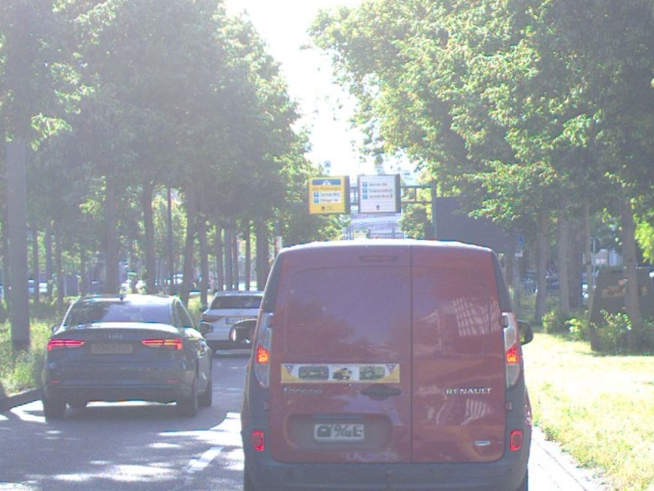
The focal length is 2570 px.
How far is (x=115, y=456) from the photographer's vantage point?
73.5 feet

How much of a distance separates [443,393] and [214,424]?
12.7 m

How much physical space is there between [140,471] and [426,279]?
20.9ft

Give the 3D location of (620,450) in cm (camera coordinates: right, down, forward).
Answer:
(241, 167, 2092)

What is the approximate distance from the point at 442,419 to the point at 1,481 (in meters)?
5.77

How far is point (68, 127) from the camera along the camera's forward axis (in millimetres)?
40759

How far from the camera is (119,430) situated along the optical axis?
2581 centimetres

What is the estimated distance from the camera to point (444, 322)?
14.7 meters

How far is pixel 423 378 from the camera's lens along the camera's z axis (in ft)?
47.9

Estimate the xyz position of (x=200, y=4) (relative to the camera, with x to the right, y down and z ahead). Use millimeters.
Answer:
(-2779, -5243, 56671)

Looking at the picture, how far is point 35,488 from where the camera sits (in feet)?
61.1

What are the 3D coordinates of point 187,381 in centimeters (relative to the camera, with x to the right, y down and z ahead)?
(-150, 146, 2781)

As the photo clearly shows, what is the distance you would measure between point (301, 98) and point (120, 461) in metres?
47.9

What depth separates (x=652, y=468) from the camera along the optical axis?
18.8 meters

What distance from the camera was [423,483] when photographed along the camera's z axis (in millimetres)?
14516

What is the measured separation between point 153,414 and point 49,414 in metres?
1.20

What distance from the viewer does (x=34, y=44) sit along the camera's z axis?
128ft
